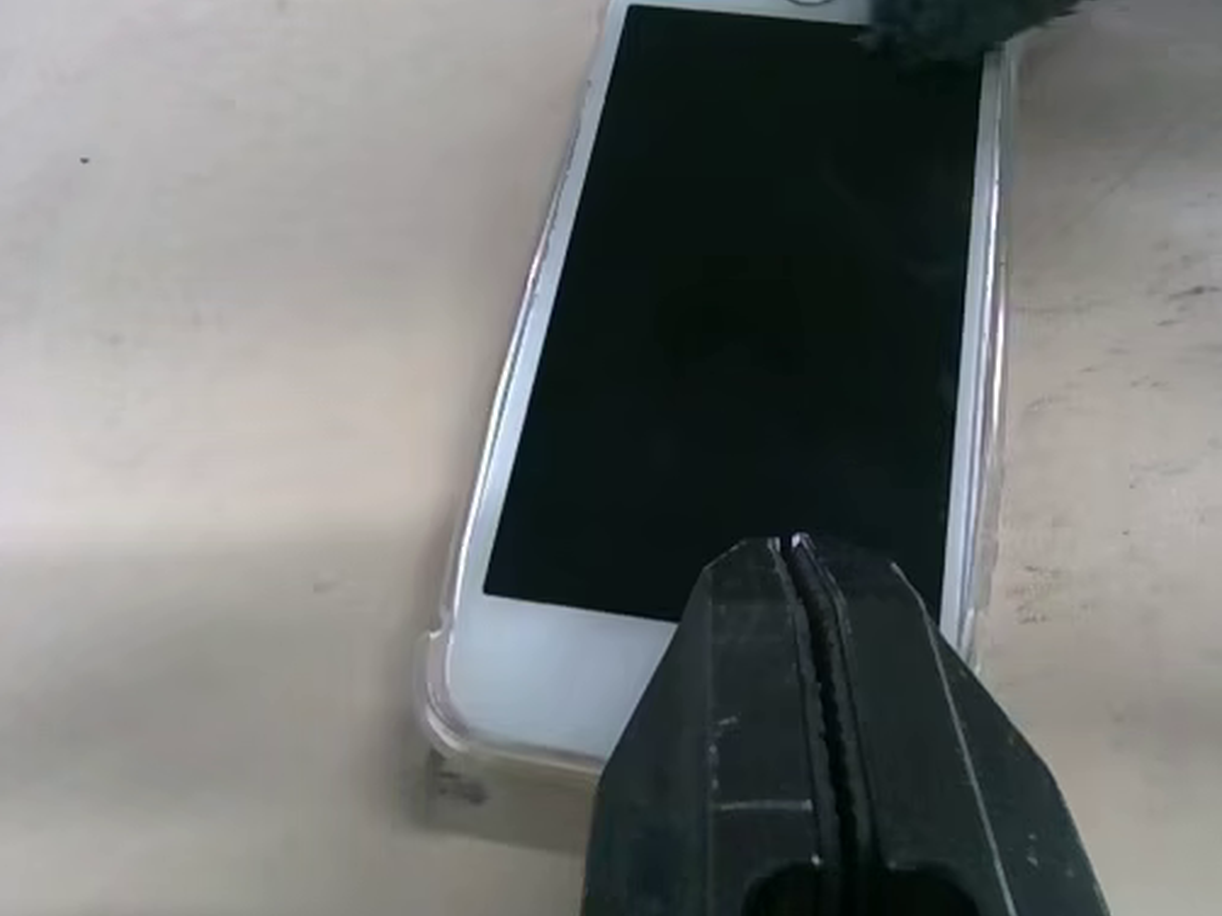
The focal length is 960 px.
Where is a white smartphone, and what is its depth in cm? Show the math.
Location: (754, 351)
Edge pixels: (518, 327), (993, 402)
Apparent span = √((993 - 518)² + (402 - 327)²) = 481 px
Real span ≈ 6.0 cm
Distance from the camera = focal length · real span / apparent span = 960 · 6.0 / 481 = 12.0 cm
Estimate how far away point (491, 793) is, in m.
0.10
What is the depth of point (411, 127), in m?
0.14
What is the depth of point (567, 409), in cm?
11.6
